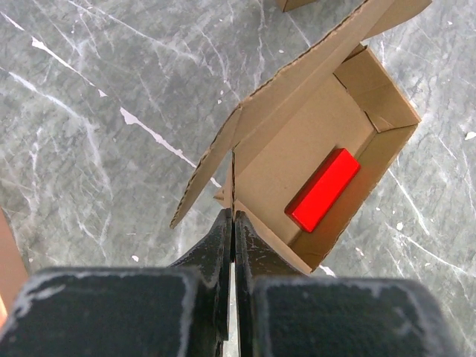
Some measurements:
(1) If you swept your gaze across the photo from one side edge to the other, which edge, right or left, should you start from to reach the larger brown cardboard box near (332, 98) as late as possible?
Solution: left
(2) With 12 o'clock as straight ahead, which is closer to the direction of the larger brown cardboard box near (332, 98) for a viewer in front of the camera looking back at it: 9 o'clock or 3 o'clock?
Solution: 9 o'clock
